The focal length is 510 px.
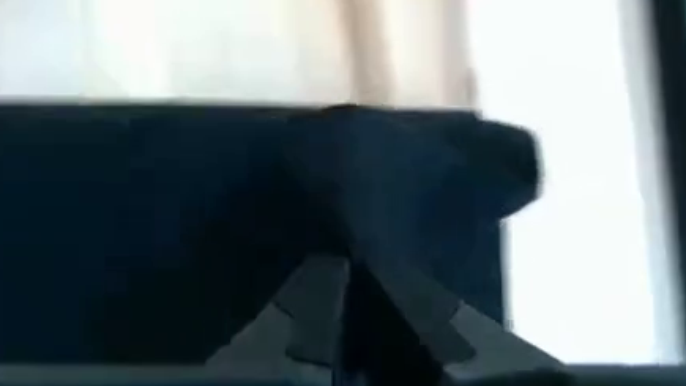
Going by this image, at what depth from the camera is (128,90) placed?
0.12 metres

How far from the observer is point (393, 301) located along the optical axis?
0.246 feet

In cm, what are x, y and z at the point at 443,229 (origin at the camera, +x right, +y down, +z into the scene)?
(3.0, 1.1, 16.1)

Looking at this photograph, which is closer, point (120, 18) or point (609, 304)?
point (120, 18)

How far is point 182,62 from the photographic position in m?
0.13

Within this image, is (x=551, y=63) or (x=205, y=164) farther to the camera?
(x=551, y=63)

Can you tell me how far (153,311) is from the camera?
0.12 metres

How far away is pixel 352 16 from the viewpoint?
167 millimetres

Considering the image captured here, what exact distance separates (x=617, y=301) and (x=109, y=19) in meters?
0.24

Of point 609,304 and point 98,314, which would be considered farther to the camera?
point 609,304

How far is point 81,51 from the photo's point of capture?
0.387ft

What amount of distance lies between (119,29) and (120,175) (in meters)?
0.04

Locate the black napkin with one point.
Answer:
(117,221)

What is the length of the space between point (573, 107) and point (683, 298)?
12.7 cm

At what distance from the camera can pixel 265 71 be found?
14.8 cm

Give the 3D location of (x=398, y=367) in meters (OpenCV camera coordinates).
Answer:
(0.008, 0.025, 0.074)

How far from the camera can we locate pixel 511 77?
21.4 cm

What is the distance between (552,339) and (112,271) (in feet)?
0.59
